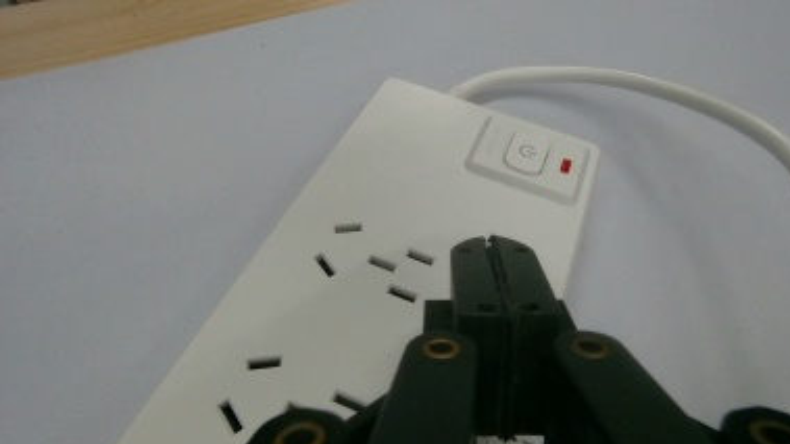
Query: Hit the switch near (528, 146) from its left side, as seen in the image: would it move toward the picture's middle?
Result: no
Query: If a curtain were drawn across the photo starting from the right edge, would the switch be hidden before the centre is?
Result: yes
